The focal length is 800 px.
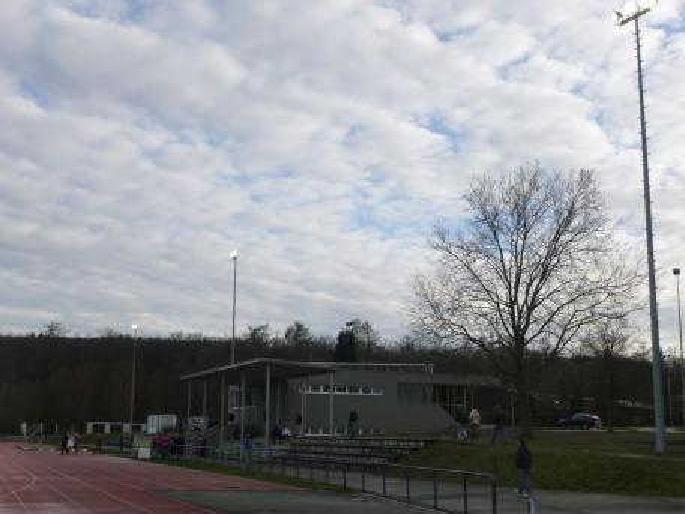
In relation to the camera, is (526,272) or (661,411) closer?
(661,411)

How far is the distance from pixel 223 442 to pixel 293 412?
1148cm

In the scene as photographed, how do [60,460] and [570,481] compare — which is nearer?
[570,481]

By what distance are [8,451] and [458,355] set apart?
34153 millimetres

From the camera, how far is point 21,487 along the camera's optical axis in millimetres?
24071

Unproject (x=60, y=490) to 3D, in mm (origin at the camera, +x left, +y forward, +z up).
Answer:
(8348, 23194, -6932)

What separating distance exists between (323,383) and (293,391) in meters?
2.20

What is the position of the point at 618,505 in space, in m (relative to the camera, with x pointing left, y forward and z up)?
(-6.82, 19.56, -6.16)

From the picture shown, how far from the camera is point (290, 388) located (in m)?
56.4

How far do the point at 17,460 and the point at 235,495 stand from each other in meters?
23.9

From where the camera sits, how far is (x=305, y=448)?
39.0 metres

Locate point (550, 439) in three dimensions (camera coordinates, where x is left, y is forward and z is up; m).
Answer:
(-10.18, 38.74, -8.95)

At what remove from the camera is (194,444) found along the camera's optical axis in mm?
45476

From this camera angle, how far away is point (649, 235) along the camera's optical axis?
27889 millimetres

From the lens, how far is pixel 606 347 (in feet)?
165

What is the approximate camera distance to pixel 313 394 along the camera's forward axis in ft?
182

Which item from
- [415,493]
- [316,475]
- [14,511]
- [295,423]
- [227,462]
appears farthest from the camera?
[295,423]

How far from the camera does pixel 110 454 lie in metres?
51.3

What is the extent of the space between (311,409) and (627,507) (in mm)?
37169

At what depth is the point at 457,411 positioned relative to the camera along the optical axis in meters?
57.4

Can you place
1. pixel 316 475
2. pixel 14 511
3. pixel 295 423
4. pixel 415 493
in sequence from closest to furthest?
pixel 14 511
pixel 415 493
pixel 316 475
pixel 295 423

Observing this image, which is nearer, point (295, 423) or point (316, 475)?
point (316, 475)

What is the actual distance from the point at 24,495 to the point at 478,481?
1471cm
